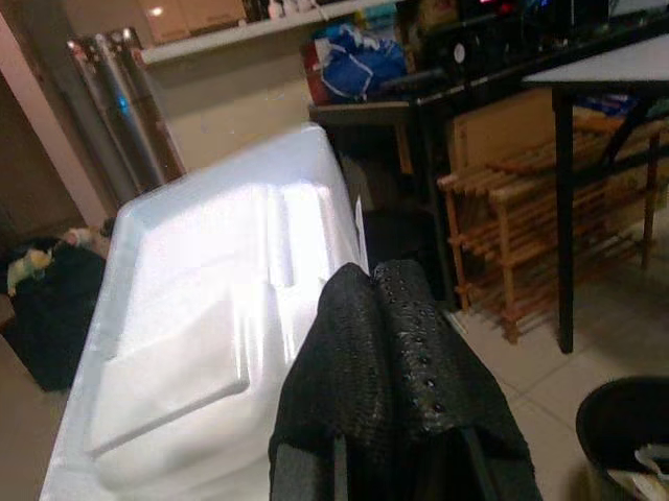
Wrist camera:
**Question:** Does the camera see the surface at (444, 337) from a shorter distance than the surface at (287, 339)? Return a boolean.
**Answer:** true

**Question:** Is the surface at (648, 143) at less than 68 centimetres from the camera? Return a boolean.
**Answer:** false

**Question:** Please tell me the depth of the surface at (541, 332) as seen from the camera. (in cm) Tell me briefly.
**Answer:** The surface at (541, 332) sits about 116.6 centimetres away.

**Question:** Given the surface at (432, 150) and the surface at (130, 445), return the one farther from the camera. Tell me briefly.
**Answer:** The surface at (432, 150) is the farther one.

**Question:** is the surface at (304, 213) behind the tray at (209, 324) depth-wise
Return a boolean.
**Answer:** true

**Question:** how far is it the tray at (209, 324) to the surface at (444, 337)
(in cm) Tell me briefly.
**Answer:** Somewhere around 8.1 centimetres.

